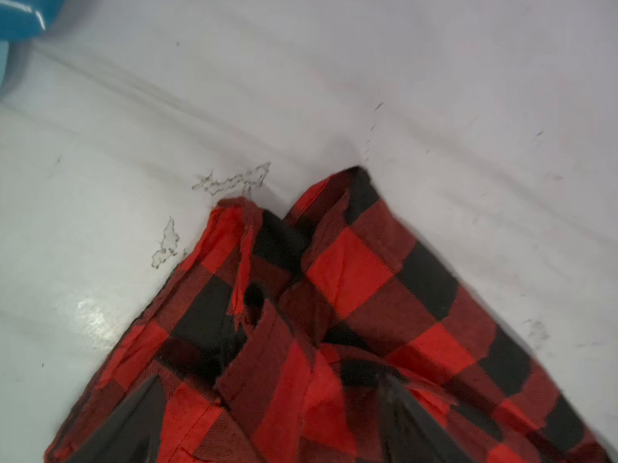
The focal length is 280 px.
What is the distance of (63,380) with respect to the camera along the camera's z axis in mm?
139

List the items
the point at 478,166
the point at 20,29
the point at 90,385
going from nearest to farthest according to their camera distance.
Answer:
1. the point at 20,29
2. the point at 90,385
3. the point at 478,166

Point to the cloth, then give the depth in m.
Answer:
[348,268], 0.167 m

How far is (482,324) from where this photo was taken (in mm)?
194

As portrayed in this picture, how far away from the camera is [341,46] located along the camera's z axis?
0.582ft

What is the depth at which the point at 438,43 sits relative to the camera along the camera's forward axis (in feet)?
0.646

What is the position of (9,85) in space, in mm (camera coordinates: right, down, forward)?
(-154, -71, 126)

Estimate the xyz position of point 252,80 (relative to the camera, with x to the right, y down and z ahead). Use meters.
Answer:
(-0.034, -0.083, 0.162)

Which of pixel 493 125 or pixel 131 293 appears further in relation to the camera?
pixel 493 125

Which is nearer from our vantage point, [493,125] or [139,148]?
[139,148]

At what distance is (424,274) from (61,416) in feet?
0.738

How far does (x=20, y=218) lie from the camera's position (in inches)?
5.12

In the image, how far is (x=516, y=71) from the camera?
0.708 ft

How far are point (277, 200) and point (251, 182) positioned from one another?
0.062 ft

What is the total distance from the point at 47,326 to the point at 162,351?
6.3cm

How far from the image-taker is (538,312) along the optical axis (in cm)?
23.4

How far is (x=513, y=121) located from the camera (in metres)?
0.217

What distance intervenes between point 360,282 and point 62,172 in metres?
0.176
